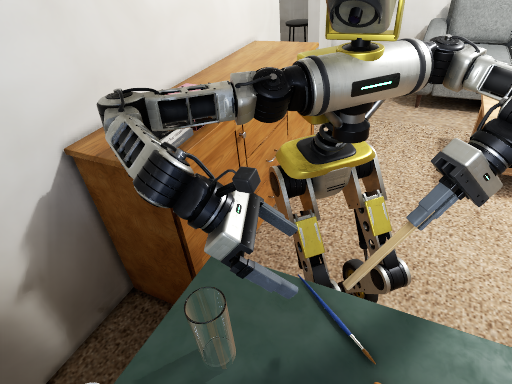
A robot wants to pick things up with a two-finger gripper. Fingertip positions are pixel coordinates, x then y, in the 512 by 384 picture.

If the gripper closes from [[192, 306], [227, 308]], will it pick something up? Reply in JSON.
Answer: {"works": false, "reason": "finger_hits_object"}

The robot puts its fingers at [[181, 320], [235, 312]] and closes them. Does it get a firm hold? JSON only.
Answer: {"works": true}

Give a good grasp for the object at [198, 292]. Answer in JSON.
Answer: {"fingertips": [[181, 325], [234, 306]]}

